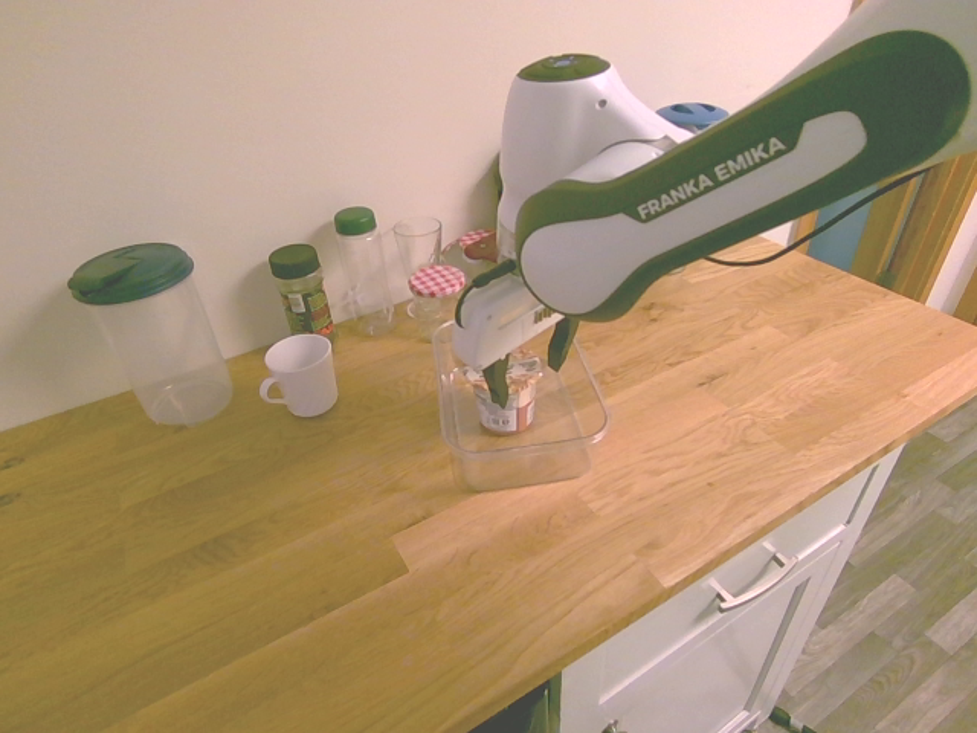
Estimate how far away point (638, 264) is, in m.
0.369
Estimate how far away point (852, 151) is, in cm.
28.4
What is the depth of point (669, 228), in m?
0.347
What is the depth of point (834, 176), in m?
0.292
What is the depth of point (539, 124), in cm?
44.4
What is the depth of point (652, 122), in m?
0.434
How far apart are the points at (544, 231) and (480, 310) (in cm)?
15.3
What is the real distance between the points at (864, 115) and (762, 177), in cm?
4.9
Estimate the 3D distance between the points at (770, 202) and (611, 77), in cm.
18.3
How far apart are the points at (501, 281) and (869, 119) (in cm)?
31.6
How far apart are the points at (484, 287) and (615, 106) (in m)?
0.181
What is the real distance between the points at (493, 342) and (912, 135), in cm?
35.6
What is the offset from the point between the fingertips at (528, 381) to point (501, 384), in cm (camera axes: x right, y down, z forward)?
-3.3, 0.2, -6.2
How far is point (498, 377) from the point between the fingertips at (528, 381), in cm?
7.5
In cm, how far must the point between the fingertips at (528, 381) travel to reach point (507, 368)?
8.0
